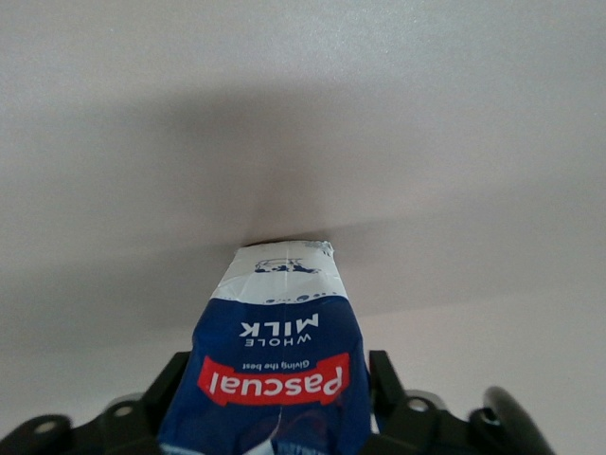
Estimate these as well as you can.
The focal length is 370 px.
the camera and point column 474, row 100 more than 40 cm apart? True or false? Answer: False
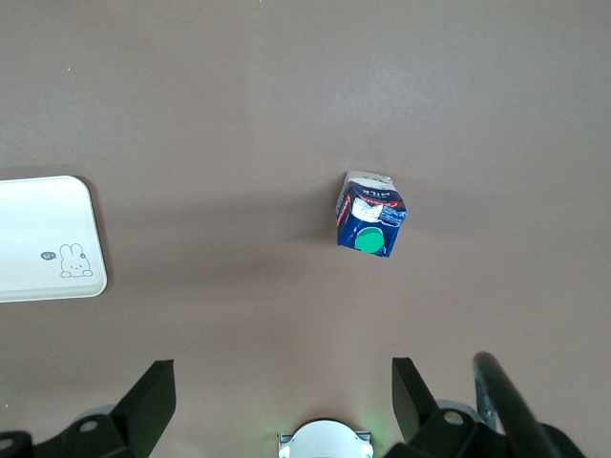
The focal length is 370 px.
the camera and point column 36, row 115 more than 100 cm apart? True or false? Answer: False
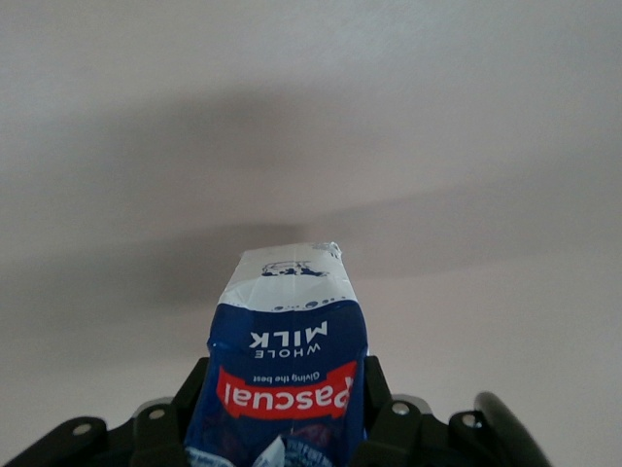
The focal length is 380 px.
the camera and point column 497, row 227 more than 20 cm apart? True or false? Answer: True
